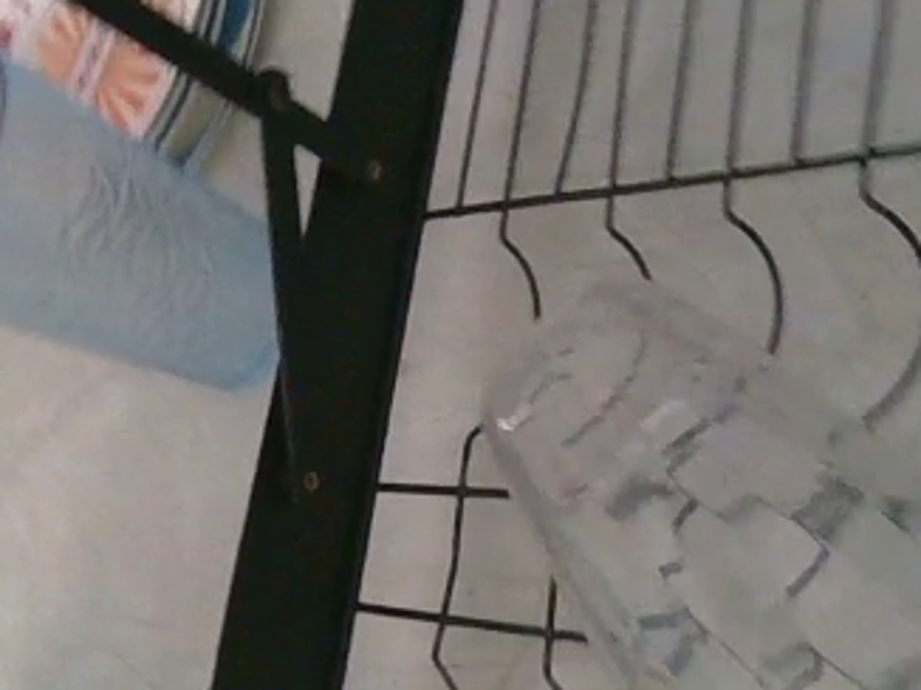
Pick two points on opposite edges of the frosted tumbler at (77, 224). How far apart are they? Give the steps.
Actual size ~ 6.9 cm
Opposite edges: (46, 335), (105, 126)
Size in the image = sqrt((105 - 46)**2 + (335 - 126)**2) = 217 px
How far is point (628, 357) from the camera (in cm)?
31.8
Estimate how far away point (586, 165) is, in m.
0.35
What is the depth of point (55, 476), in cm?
49.0
